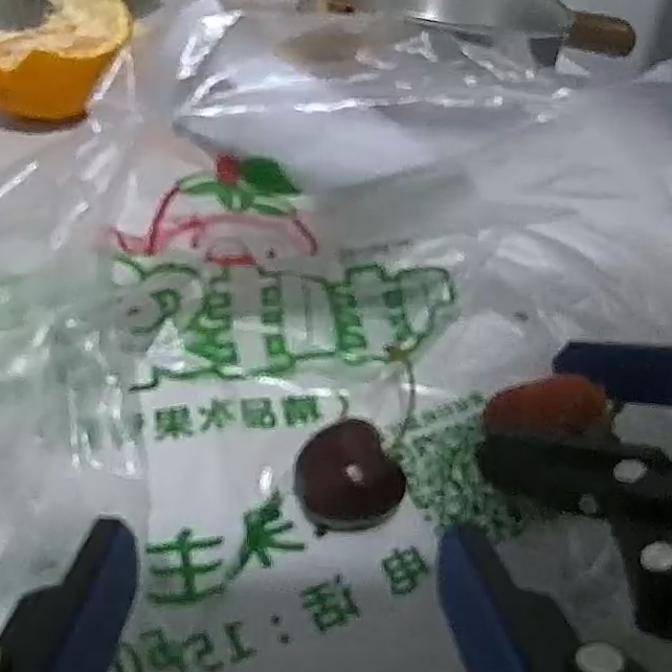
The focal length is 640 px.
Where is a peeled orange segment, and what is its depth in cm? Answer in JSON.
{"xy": [39, 73], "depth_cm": 27.4}
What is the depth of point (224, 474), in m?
0.178
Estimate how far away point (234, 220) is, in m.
0.175
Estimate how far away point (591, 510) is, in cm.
13.5
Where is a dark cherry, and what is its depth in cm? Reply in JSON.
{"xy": [348, 485], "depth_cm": 15.7}
